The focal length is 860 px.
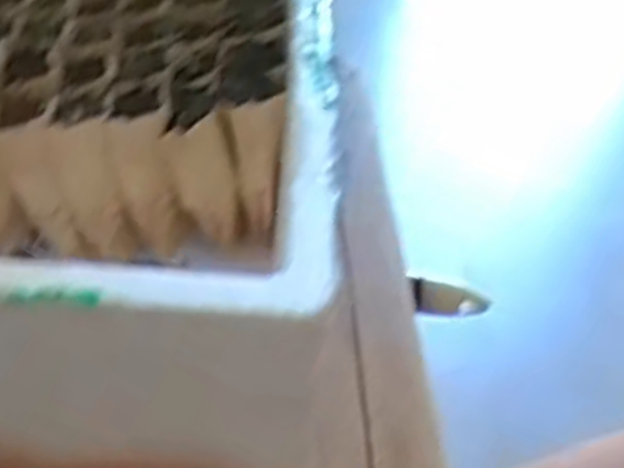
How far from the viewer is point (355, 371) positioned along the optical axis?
518mm

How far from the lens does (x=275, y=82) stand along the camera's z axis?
51.6cm

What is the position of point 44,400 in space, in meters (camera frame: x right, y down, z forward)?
(-0.131, 0.081, 0.405)

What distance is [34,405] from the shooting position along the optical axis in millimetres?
404

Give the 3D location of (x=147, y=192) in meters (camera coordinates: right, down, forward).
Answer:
(-0.099, -0.025, 0.507)

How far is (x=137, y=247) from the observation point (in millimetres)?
535

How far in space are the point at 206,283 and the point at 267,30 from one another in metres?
0.269

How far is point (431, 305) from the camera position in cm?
69.1

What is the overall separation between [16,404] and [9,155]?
0.157m

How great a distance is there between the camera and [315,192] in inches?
14.96

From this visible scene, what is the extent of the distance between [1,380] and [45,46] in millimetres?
241

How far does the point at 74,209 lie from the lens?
507mm

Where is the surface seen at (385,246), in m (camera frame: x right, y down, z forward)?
(0.049, 0.009, 0.646)

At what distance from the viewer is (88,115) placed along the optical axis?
491 mm

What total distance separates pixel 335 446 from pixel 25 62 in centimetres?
30.0

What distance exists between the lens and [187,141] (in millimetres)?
494
